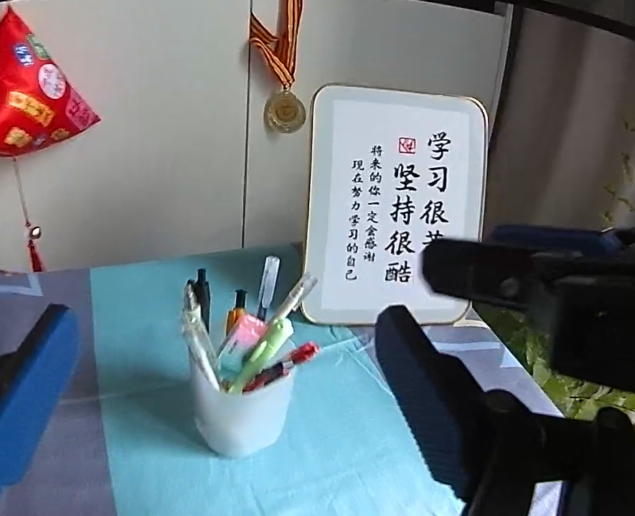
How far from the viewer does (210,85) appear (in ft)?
1.969

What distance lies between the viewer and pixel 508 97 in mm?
868

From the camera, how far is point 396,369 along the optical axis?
4.46 inches

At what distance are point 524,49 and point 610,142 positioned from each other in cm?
28.8

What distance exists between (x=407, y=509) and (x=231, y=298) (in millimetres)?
286

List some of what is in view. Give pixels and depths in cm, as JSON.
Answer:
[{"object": "table", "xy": [303, 515], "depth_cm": 29.0}, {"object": "medal", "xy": [285, 110], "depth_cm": 66.2}, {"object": "pink eraser", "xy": [240, 336], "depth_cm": 30.1}, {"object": "framed calligraphy board", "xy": [400, 214], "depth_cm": 44.4}, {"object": "white translucent cup", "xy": [242, 415], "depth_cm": 28.5}, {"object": "red hanging pouch", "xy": [26, 99], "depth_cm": 39.8}]

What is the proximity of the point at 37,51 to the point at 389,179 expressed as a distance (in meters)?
0.451

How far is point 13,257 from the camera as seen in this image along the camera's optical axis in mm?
630

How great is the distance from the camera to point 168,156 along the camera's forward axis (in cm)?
64.0

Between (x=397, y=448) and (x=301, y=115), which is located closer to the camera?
(x=397, y=448)

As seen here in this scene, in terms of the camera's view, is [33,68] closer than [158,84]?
Yes

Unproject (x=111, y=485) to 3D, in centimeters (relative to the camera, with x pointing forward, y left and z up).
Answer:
(27.6, 14.4, -18.0)

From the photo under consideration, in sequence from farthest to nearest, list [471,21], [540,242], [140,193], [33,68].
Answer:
[471,21] > [140,193] > [33,68] > [540,242]

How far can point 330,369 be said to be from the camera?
410 millimetres

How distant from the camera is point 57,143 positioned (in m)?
0.551

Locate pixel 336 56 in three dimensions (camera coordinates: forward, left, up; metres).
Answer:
(0.652, -0.039, 0.318)

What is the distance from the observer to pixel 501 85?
826mm

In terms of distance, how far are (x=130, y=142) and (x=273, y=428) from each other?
18.93 inches
